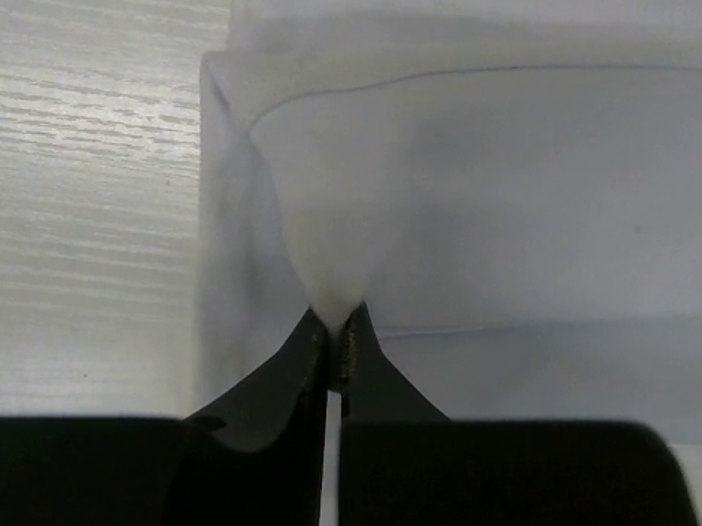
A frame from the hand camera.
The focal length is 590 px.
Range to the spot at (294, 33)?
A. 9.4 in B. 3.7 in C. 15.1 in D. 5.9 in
D.
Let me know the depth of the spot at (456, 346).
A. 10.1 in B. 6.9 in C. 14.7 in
B.
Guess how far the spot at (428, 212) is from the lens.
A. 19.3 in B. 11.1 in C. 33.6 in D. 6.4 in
D.
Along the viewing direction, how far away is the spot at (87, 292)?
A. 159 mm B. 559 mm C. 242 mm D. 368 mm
A.
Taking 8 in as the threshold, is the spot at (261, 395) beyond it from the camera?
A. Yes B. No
B.
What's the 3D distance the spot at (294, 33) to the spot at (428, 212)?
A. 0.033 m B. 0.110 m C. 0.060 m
C.
